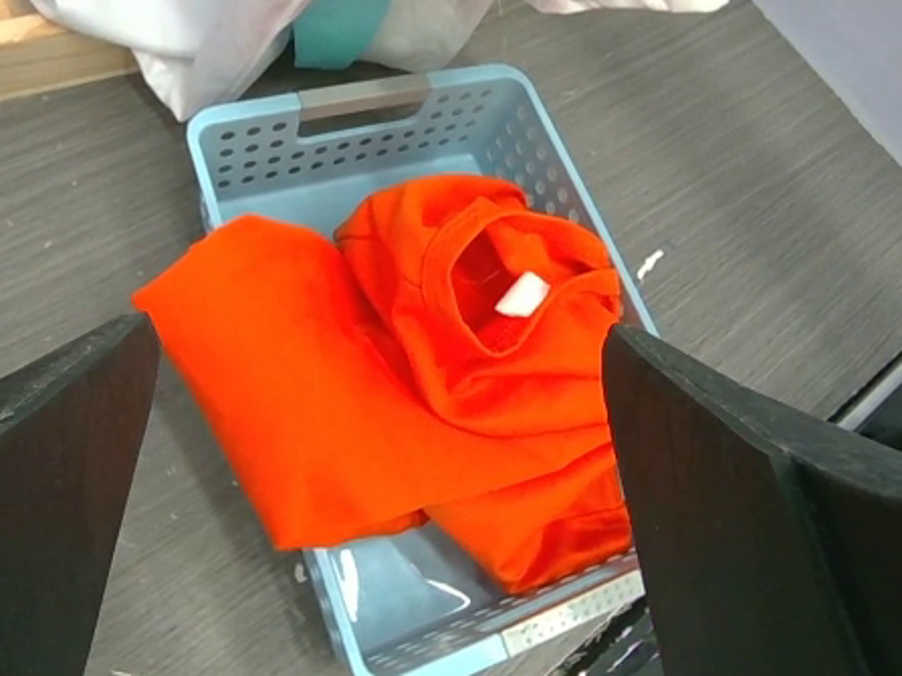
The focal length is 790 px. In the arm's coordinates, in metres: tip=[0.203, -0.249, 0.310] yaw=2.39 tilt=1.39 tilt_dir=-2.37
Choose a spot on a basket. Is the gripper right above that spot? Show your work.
Basket: at (414, 616)
Spot straight below the gripper: (265, 513)
Gap right in the image: about 0.090 m
Gap up in the image: about -0.029 m
Image right, in the arm's axes = (cos(yaw), sin(yaw)) = (cos(2.39), sin(2.39)) = (-0.731, 0.683)
Image up, in the arm's axes = (-sin(yaw), cos(yaw)) = (-0.683, -0.731)
Move = gap right * image right + gap up * image up = 0.090 * (-0.731, 0.683) + (-0.029) * (-0.683, -0.731) = (-0.046, 0.083) m
Goal = tip + move = (0.203, -0.249) + (-0.046, 0.083) = (0.157, -0.166) m
Length of the move = sqrt((-0.046)^2 + 0.083^2) = 0.095 m
Lined up (within 0.02 m)? 0.095 >= 0.02, so no
